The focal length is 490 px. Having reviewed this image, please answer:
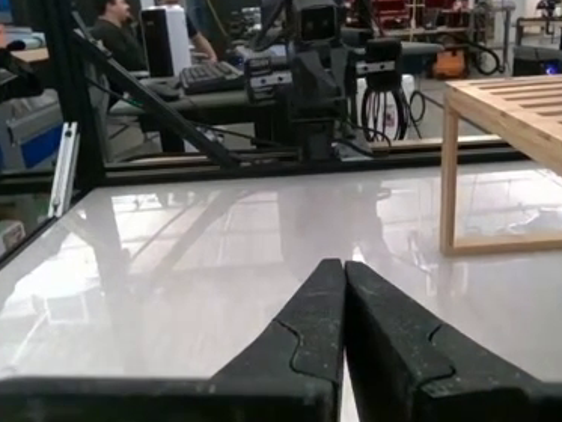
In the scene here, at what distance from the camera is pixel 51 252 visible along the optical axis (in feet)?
1.896

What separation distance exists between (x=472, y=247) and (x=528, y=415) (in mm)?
488

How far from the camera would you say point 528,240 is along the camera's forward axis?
1.617 ft

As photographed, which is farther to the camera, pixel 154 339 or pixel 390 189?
pixel 390 189

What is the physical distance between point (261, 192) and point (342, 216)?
148 millimetres

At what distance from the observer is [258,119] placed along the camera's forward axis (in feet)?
3.946

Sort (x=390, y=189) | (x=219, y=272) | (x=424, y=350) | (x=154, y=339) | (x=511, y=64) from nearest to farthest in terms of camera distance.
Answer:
(x=424, y=350) → (x=154, y=339) → (x=219, y=272) → (x=390, y=189) → (x=511, y=64)

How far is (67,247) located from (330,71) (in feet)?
1.215

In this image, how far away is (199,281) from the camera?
0.489 meters

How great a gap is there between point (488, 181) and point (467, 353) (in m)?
0.675

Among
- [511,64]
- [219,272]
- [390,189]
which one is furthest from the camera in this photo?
[511,64]

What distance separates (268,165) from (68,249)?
32.1cm

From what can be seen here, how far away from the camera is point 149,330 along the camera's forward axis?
420mm

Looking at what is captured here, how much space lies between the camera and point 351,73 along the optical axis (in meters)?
0.586

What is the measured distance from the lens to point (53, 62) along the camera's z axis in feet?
2.366

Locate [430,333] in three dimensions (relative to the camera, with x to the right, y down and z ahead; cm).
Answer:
(2.2, 1.8, 7.0)

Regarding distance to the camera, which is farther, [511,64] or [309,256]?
[511,64]

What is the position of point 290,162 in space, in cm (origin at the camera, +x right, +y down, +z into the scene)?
(1.5, -7.9, 78.4)

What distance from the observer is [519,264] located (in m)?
0.468

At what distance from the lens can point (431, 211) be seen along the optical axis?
597 mm

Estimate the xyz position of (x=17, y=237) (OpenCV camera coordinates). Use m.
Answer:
(-0.334, 0.033, 0.630)

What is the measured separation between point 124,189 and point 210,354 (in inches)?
17.65

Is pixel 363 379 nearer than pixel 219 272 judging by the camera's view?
Yes
